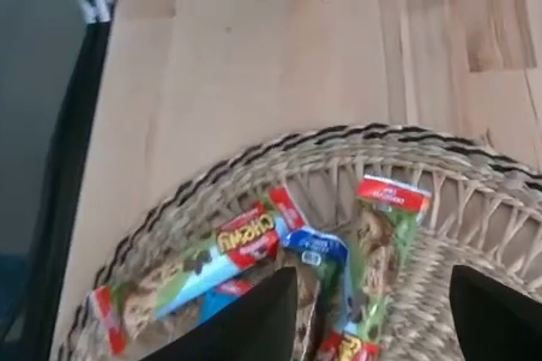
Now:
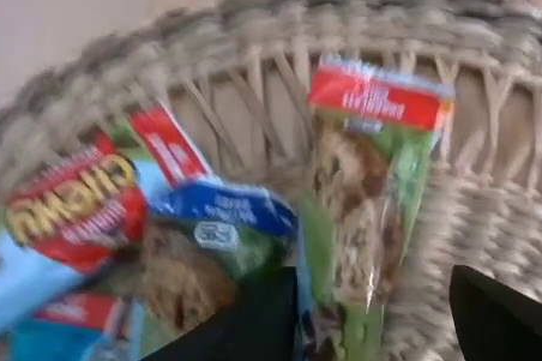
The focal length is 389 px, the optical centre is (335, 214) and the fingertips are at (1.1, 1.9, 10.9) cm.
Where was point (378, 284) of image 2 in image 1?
[384, 287]
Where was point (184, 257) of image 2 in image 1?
[296, 267]
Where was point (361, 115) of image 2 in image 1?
[382, 203]
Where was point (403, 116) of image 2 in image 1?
[403, 205]
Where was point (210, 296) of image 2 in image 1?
[306, 288]
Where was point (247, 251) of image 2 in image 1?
[325, 267]
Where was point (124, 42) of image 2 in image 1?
[265, 151]
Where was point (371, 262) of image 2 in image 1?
[381, 276]
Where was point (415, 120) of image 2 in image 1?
[409, 208]
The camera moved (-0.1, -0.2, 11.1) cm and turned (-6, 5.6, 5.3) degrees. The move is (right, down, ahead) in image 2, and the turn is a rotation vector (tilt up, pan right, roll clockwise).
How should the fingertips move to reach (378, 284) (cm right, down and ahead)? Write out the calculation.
Match in image 1: (384, 287)
Lens distortion: small
With the camera's turn undone = (384, 287) rotated by (6, -5.6, -5.3) degrees = (350, 242)
Disparity in y = 242 - 284 = -42 px
Pixels from centre = 242 - 214 = 28 px
Depth = (focal length × move down - pixels from centre × move ahead) / disparity = (389 × (-0.2) - 28 × 11.1) / (-42) = (-77.8 - 310.8) / (-42) = -388.6 / (-42) = 9.3 cm
Right of the camera = (x - centre x) × depth / focal length = (378 - 335) × 9.3 / 389 = 1.0 cm
Down from the camera = (y - centre y) × depth / focal length = (284 - 214) × 9.3 / 389 = 1.7 cm
Offset = (right, down, depth) - fingertips = (1.0, 1.7, 9.3) - (1.1, 1.9, 10.9) = (-0.1, -0.2, -1.6) cm
Between the fingers? yes
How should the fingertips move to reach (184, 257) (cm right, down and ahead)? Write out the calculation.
Match in image 1: (296, 267)
Lens distortion: small
With the camera's turn undone = (296, 267) rotated by (6, -5.6, -5.3) degrees = (261, 232)
Disparity in x = 261 - 184 = 77 px
Pixels from centre = 261 - 335 = -74 px
Depth = (focal length × move right - pixels from centre × move ahead) / disparity = (389 × (-0.1) - (-74) × 11.1) / 77 = (-38.9 - (-821.4)) / 77 = 782.5 / 77 = 10.2 cm
Right of the camera = (x - centre x) × depth / focal length = (184 - 335) × 10.2 / 389 = -4.0 cm
Down from the camera = (y - centre y) × depth / focal length = (257 - 214) × 10.2 / 389 = 1.1 cm
Offset = (right, down, depth) - fingertips = (-4.0, 1.1, 10.2) - (1.1, 1.9, 10.9) = (-5.1, -0.8, -0.7) cm
Between the fingers? no
